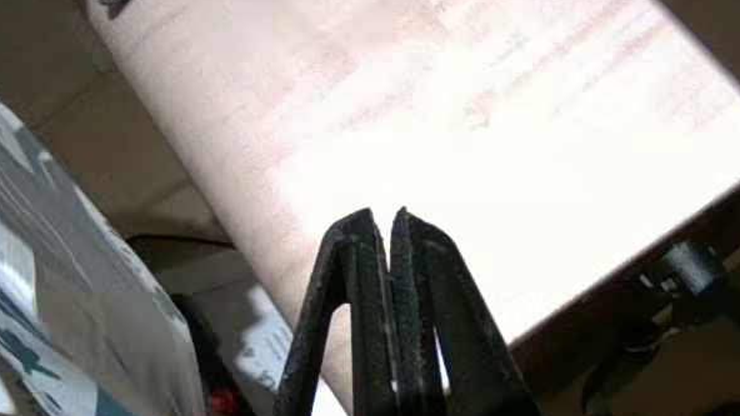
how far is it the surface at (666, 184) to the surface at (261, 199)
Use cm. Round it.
17 cm
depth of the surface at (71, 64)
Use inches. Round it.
50 in
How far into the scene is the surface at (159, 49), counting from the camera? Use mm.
382 mm
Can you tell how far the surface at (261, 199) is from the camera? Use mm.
353 mm
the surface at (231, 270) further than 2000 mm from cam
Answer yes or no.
no
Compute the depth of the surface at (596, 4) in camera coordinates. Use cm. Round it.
36 cm
